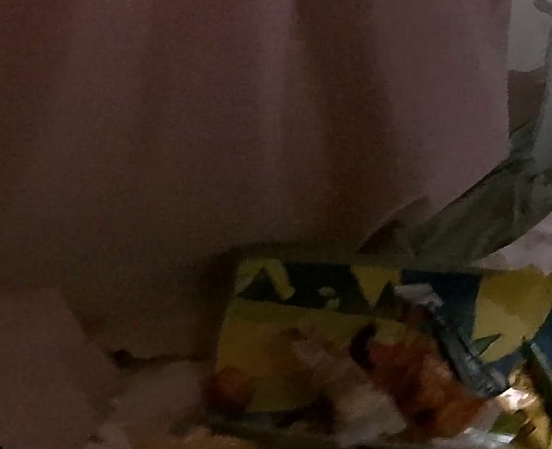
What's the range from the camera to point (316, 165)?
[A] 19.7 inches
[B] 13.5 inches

A

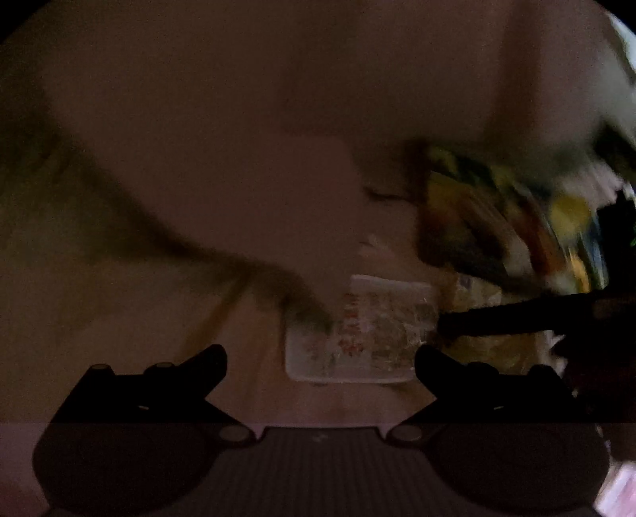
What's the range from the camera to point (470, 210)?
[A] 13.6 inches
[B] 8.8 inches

A

